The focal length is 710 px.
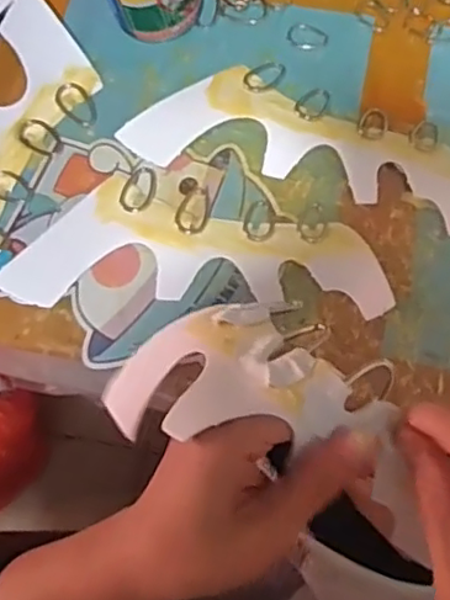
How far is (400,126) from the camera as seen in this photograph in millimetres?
455

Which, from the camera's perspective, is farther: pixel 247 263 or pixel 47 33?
pixel 47 33

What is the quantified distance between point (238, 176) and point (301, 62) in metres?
0.100

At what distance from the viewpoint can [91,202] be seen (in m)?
0.459

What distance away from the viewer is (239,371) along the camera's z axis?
0.281m

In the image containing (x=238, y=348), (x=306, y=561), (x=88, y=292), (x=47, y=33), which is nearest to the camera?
(x=238, y=348)

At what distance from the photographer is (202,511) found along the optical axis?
269 mm

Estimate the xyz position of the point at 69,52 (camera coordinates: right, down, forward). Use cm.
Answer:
(-10.8, -17.2, 48.9)

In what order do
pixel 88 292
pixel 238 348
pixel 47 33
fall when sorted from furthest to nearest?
pixel 47 33 → pixel 88 292 → pixel 238 348

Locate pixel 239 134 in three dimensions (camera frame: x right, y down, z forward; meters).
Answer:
(0.010, -0.110, 0.465)

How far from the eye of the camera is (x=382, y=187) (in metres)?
0.443

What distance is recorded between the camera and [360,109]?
18.31 inches

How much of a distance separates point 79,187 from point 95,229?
0.111ft

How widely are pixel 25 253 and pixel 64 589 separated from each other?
21.6 cm

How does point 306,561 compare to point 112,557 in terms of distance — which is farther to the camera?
point 306,561

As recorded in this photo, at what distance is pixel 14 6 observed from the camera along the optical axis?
514 millimetres

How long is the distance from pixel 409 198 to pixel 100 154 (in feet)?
0.674

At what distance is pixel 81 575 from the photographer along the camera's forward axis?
1.013 ft

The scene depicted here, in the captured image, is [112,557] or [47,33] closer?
[112,557]

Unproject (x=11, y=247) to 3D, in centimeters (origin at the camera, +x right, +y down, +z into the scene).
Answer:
(-13.5, -3.4, 45.8)

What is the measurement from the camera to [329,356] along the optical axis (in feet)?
1.375

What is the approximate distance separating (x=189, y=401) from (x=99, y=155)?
0.811ft

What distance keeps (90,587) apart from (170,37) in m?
0.361
